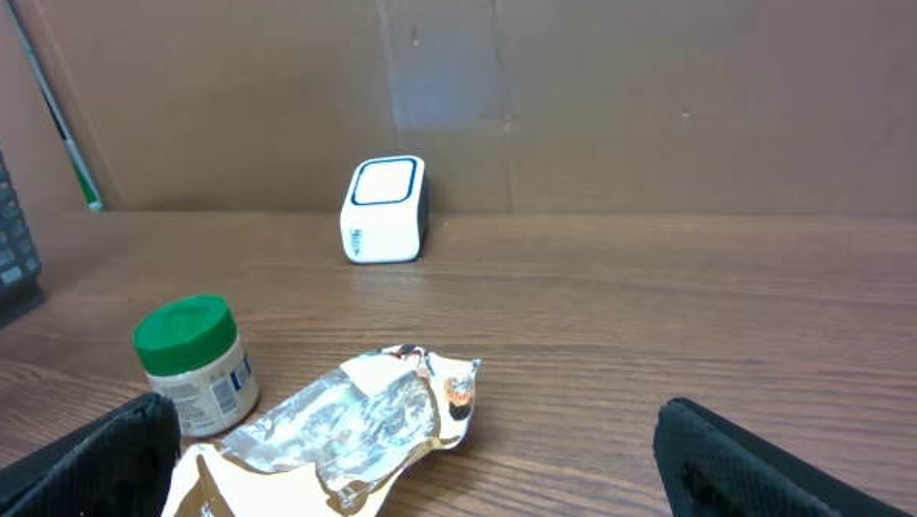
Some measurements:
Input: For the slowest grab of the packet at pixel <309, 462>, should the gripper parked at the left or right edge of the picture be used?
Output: right
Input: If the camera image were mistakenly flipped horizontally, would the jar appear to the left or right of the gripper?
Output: right
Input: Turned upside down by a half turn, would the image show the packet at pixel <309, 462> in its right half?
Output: yes
